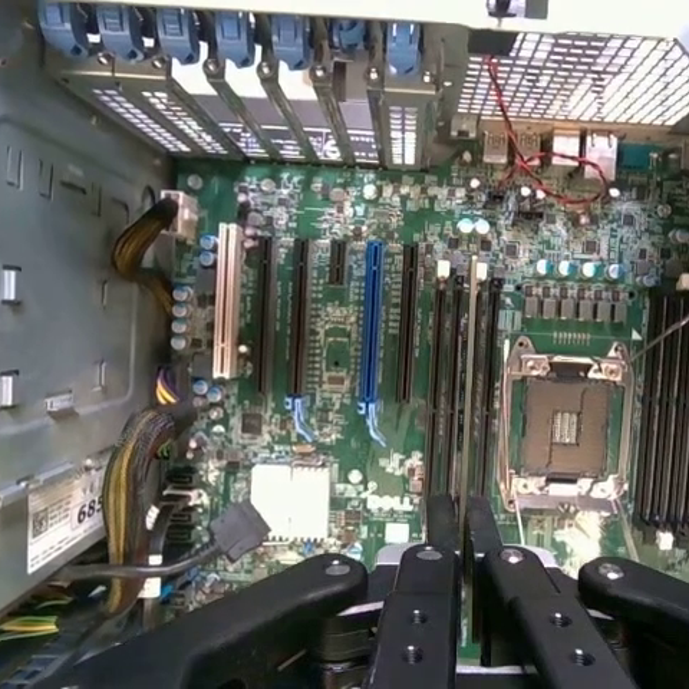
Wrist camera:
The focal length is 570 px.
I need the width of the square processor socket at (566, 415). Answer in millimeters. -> 49 millimeters, roughly.
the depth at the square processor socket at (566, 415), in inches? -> 12.9 inches from the camera.
